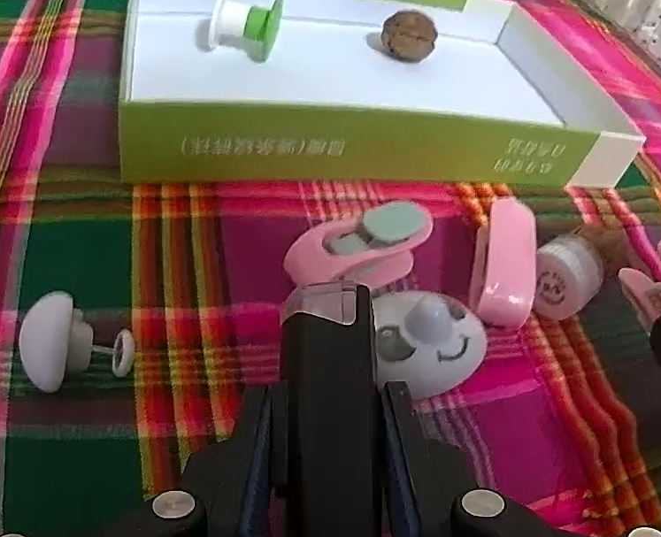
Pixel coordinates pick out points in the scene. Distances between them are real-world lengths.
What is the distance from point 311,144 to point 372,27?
0.160m

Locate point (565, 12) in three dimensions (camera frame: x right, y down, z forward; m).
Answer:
(0.237, -0.255, 0.467)

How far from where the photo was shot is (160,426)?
0.135 meters

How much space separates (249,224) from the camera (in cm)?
18.7

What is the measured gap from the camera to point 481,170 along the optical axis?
22.4cm

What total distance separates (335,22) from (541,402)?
0.797 feet

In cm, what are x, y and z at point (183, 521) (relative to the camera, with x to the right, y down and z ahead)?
(-2.2, 3.8, 7.4)

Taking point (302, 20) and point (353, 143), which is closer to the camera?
point (353, 143)

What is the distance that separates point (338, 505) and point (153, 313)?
0.282 ft

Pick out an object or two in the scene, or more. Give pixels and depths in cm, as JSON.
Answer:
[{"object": "small round jar", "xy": [564, 275], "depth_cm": 17.5}, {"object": "grey smiley-faced disc", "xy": [430, 343], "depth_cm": 14.5}, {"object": "black rectangular block", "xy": [325, 429], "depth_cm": 10.5}, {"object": "grey mushroom-shaped peg", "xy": [54, 341], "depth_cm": 12.1}, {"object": "pink case", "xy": [507, 261], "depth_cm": 17.4}]

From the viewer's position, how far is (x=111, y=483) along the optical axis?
12.2 cm

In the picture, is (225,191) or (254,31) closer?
(225,191)

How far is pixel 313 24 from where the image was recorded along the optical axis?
0.296 metres

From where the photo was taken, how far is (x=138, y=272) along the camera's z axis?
0.164 m

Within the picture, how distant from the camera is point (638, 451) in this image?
160 millimetres

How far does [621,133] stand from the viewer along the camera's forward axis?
249 millimetres

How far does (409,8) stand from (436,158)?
14.8 cm

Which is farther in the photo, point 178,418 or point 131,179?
point 131,179
